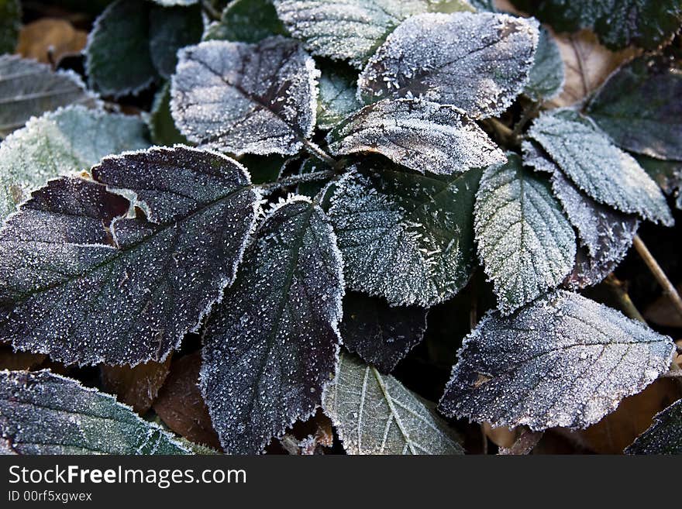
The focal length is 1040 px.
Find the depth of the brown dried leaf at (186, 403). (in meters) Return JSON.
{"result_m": 0.266}
